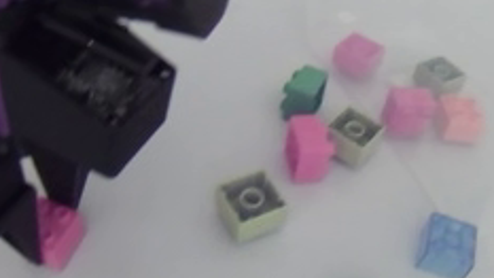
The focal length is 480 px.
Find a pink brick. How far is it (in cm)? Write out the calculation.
Position in the image: (308, 132)
Edges: (309, 115), (309, 181)
Size in the image = 181 - 115 = 66 px
Actual size ≈ 4.2 cm
Distance from the camera = focal length × actual size / size in the image = 480 × 4.2 / 66 = 30.5 cm
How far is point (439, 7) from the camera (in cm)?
24.0
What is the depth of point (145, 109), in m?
0.162
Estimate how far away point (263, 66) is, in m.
0.380
